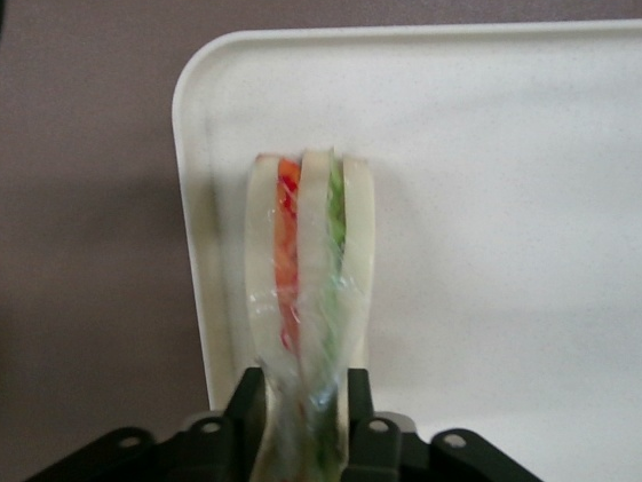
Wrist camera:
Q1. need distance the surface at <7, 341> to the sandwich @ <309, 267>
A rough figure will do.
A1. Approximately 190 mm

Q2. need distance the surface at <66, 396> to the surface at <0, 180>
A rough figure will do.
A2. Approximately 119 mm

Q3. need distance the surface at <552, 175> to the surface at <528, 349>
A rough figure will do.
A3. Approximately 86 mm

